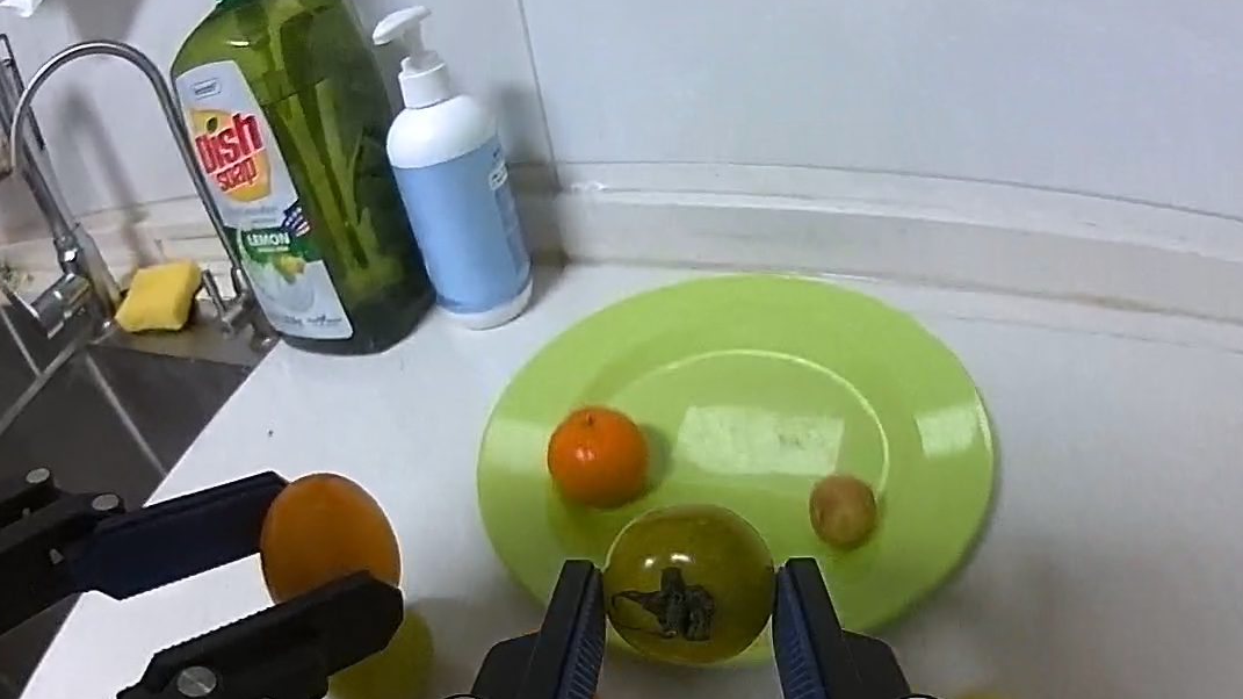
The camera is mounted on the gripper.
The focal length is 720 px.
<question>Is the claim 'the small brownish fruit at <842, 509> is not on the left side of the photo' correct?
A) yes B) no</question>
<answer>A</answer>
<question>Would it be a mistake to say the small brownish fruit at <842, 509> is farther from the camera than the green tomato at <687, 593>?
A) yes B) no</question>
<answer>B</answer>
